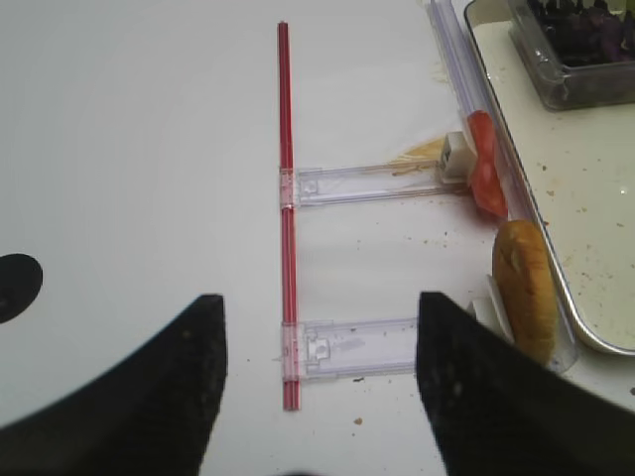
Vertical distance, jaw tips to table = 21.2 cm
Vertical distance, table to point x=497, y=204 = 2.5 cm
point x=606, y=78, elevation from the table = 3.0 cm
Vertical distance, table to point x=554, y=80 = 2.9 cm
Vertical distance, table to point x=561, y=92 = 1.7 cm
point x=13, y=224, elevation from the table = 0.0 cm
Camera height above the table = 32.8 cm
